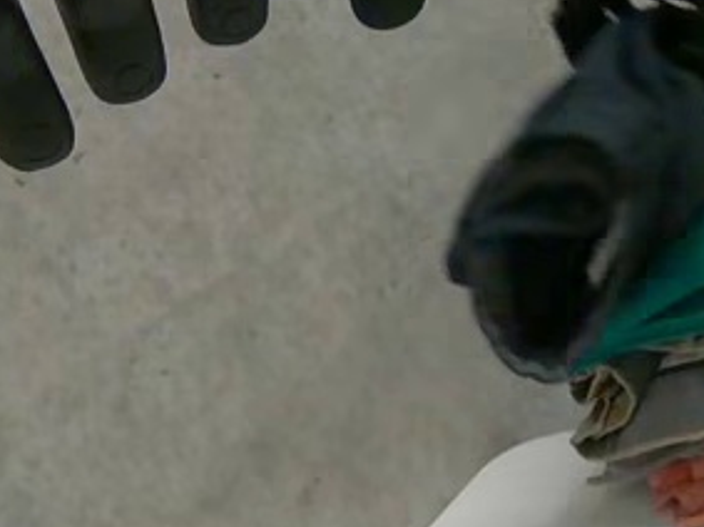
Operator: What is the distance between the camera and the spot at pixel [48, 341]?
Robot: 28.9 inches
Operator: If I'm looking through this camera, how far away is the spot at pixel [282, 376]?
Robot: 34.1 inches
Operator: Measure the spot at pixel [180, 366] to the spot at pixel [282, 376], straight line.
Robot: 4.0 inches
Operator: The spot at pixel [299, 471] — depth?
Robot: 33.2 inches
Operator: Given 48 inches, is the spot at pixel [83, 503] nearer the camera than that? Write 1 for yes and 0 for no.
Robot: 1
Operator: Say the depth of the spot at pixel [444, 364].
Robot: 39.6 inches
